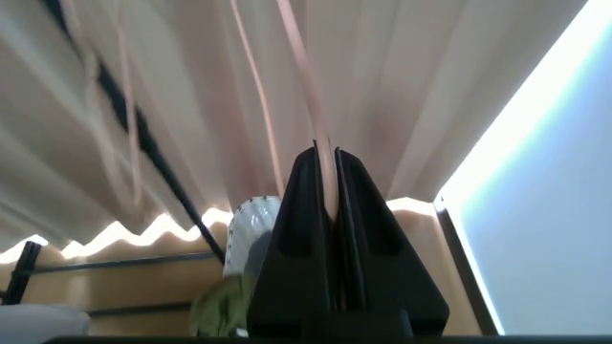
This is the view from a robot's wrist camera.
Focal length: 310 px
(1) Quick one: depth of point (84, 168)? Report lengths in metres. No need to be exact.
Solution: 0.82 metres
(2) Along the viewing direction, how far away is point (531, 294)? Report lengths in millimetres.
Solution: 823 millimetres
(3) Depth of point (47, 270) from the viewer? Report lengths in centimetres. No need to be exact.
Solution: 105 centimetres
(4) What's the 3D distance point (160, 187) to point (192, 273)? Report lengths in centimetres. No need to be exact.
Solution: 32 centimetres
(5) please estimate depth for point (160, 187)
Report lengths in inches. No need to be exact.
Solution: 38 inches
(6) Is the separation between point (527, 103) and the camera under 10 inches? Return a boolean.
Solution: False
